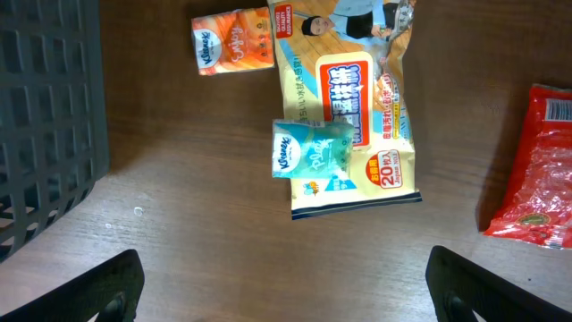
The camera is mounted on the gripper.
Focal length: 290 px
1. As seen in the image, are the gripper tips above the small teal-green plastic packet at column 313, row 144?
no
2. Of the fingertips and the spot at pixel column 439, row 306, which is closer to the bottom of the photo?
the spot at pixel column 439, row 306
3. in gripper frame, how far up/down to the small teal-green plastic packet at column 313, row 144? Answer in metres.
down 0.029m
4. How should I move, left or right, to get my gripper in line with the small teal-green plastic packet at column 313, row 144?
right
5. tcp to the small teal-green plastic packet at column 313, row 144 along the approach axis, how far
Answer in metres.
0.170m
